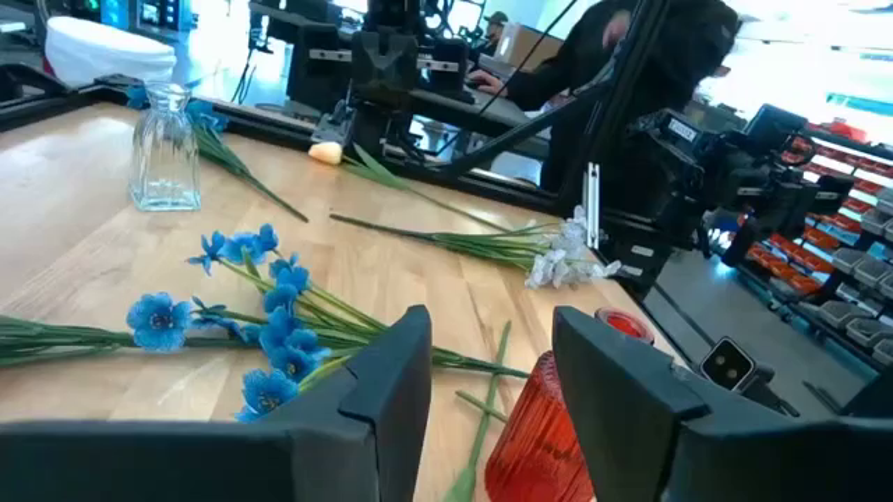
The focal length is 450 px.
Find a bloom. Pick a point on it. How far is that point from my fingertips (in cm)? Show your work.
Where the fingertips would meet: at (492, 334), depth ~ 11.0 cm
Bloom: at (156, 318), depth ~ 27.0 cm
Forward = object depth - fingertip depth = 27.0 - 11.0 = 16.0 cm
Right of the fingertips ~ -18.7 cm
Down from the fingertips ~ 1.9 cm
Total distance = sqrt(forward**2 + right**2 + down**2) = sqrt(16.0**2 + (-18.7)**2 + 1.9**2) = 24.7 cm
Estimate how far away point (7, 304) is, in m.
0.28
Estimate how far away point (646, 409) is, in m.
0.07
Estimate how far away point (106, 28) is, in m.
2.26
